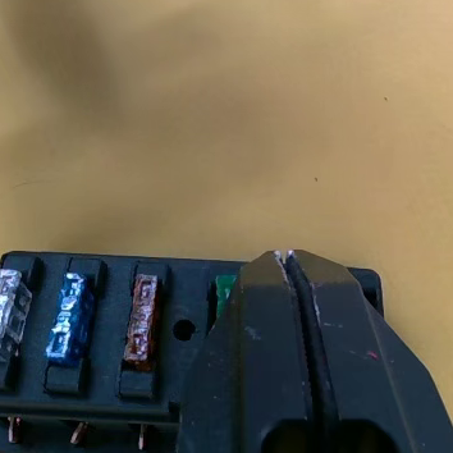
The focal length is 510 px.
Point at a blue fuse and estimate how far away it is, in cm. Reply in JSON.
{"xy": [68, 342], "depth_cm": 10.9}
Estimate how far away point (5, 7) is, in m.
0.181
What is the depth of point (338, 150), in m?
0.155
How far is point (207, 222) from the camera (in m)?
0.148
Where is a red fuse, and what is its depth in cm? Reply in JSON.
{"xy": [140, 349], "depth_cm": 10.9}
